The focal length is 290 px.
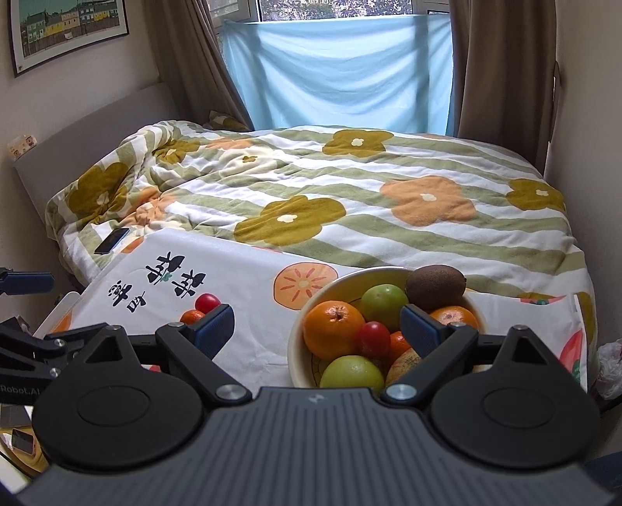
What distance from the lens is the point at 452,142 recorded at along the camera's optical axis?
3.412 ft

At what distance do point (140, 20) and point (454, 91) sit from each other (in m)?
1.874

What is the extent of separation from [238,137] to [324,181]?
0.645m

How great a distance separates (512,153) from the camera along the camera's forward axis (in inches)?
40.58

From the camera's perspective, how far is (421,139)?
3.546 ft

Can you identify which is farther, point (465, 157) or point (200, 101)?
point (200, 101)

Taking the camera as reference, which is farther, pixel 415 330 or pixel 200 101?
pixel 200 101

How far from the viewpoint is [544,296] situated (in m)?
0.471

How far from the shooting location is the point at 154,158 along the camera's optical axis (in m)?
1.133

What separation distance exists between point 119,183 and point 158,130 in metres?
0.315

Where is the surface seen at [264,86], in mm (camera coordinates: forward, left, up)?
(1545, 298, 916)

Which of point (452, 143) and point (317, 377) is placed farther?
point (452, 143)

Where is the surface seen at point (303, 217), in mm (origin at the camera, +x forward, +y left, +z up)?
(790, 30, 61)

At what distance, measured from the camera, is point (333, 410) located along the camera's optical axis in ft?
0.171

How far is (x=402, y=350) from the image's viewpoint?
0.757 ft

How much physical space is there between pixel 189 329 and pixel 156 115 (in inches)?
69.99

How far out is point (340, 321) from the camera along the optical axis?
0.255m

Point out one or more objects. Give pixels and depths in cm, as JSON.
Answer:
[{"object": "small red tomato", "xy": [374, 339], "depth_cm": 23.4}, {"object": "cream bowl", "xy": [296, 350], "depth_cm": 26.0}, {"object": "kiwi", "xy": [435, 287], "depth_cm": 26.8}]
